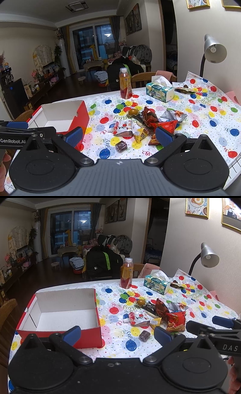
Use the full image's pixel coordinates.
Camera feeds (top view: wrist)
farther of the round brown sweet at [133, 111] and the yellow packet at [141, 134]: the round brown sweet
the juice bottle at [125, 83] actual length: 0.185 metres
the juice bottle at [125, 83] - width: 0.064 metres
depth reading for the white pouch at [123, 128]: 0.426 metres
